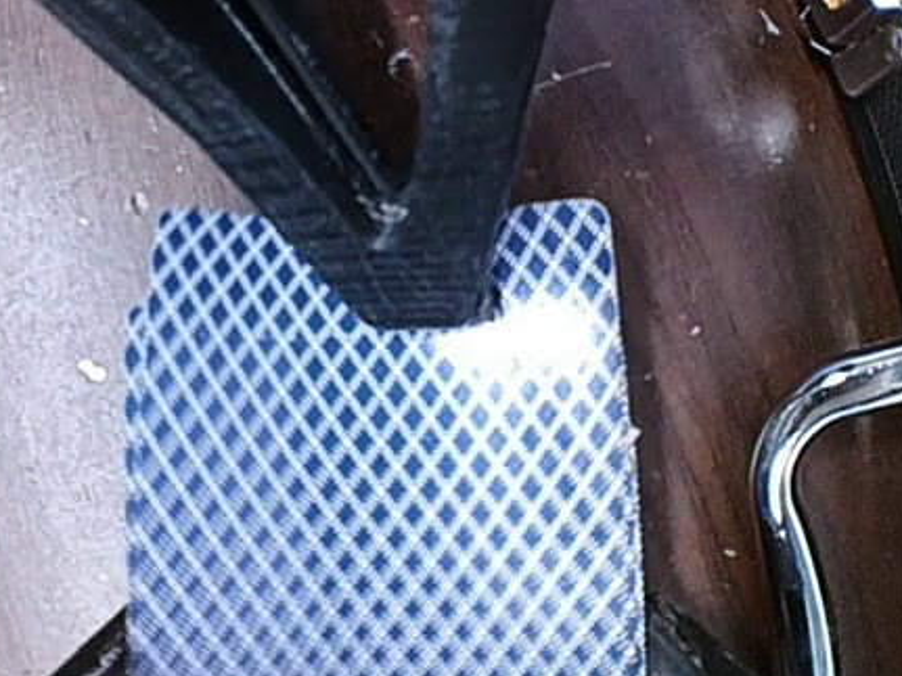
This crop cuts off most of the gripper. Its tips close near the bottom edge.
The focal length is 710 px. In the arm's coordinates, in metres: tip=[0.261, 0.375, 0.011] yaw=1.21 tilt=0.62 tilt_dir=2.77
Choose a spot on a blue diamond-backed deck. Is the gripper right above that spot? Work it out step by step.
Blue diamond-backed deck: pixel (388, 532)
Where the gripper would land: (398, 642)
Error right in the picture ≈ -0.001 m
Error up in the picture ≈ 0.020 m
Picture right, in the arm's axes = (cos(yaw), sin(yaw)) = (cos(1.21), sin(1.21)) = (0.353, 0.936)
Picture up, in the arm's axes = (-sin(yaw), cos(yaw)) = (-0.936, 0.353)
Move = error right × picture right + error up × picture up = -0.001 × (0.353, 0.936) + 0.020 × (-0.936, 0.353) = (-0.019, 0.006) m
New position = tip + move = (0.261, 0.375) + (-0.019, 0.006) = (0.242, 0.381) m
Length of the move = √((-0.019)² + 0.006²) = 0.01992 m
Lined up (within 0.02 m)? 0.01992 < 0.02, so yes
